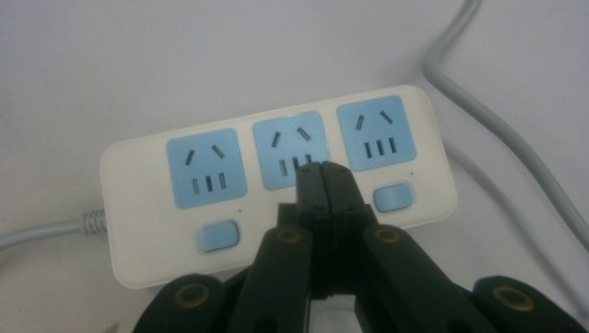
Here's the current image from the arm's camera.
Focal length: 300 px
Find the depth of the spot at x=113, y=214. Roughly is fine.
14 cm.
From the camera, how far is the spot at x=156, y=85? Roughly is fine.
18 cm.
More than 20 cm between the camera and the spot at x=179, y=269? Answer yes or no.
No.
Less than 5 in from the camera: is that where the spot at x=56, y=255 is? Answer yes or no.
No.
